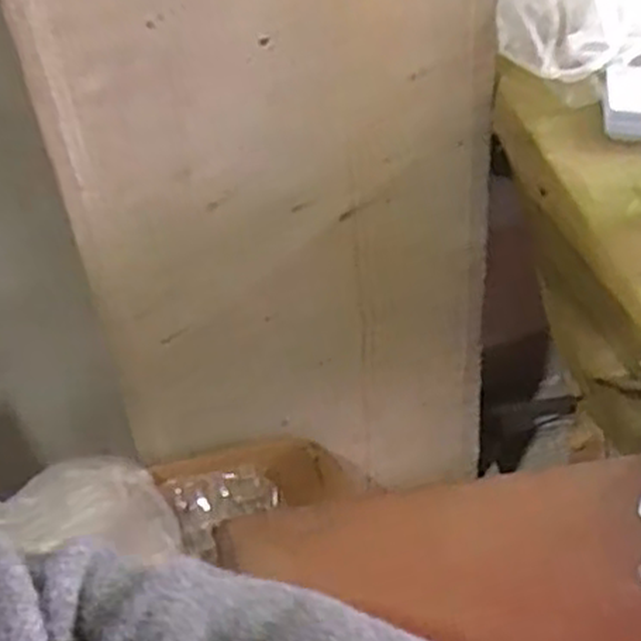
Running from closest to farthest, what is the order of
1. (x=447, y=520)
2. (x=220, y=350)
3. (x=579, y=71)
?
(x=447, y=520), (x=579, y=71), (x=220, y=350)

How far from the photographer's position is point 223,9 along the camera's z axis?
833mm

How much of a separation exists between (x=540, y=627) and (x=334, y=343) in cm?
62.1

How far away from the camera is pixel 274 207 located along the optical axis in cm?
94.6

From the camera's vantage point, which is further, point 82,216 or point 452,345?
point 452,345

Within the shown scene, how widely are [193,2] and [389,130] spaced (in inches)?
9.00

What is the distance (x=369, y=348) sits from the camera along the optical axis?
107.4 centimetres

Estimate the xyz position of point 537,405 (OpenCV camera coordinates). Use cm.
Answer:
(38.5, 15.0, 147.5)

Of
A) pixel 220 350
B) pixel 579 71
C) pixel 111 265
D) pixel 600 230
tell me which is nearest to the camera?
pixel 600 230

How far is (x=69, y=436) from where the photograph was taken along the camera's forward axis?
1580 millimetres

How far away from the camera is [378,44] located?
34.70 inches

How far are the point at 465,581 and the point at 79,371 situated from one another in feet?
3.491

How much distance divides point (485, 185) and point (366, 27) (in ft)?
0.753

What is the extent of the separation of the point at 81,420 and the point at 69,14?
35.40 inches

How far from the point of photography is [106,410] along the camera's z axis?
152.5cm

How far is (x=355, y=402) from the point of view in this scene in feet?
3.681

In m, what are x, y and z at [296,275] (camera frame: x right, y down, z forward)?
(-0.024, -0.050, 0.984)

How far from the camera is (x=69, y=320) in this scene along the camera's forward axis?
133.9 cm

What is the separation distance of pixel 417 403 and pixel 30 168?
54.9cm

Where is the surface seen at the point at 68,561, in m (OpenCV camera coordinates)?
(-0.089, 0.087, 0.320)

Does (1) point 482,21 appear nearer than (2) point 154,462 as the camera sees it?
Yes

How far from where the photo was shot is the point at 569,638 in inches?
18.23

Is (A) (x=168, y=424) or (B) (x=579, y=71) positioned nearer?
(B) (x=579, y=71)
